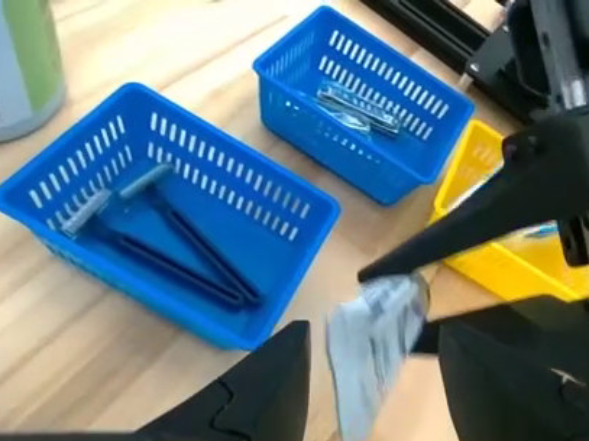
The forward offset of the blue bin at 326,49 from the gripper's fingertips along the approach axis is 13.5 in.
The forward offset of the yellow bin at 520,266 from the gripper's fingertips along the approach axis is 8.6 in.
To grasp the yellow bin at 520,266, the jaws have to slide right.
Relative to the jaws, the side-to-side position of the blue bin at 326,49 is 0.8 in left.
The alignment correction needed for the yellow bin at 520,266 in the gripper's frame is 4.8 in right and 2.4 in down.
